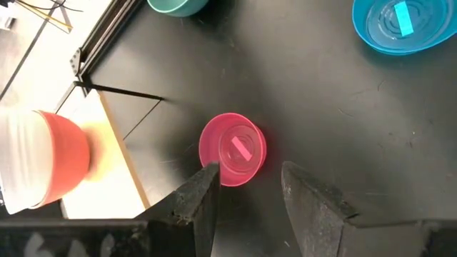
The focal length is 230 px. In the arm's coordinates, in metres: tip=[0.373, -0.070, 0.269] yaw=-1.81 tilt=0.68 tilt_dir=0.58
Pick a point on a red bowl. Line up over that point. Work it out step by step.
Red bowl: pixel (68, 154)
Spot straight below the gripper: (330, 158)
Error right in the picture ≈ -0.326 m
Error up in the picture ≈ 0.007 m
Picture right, in the arm's axes = (cos(yaw), sin(yaw)) = (cos(-1.81), sin(-1.81)) = (-0.237, -0.972)
Picture up, in the arm's axes = (-sin(yaw), cos(yaw)) = (0.972, -0.237)
Move = error right · picture right + error up · picture up = -0.326 · (-0.237, -0.972) + 0.007 · (0.972, -0.237) = (0.084, 0.315) m
Target = tip + move = (0.373, -0.070) + (0.084, 0.315) = (0.457, 0.245) m
Length of the move = √(0.084² + 0.315²) = 0.326 m
Already lined up (within 0.02 m)? 0.326 ≥ 0.02, so no
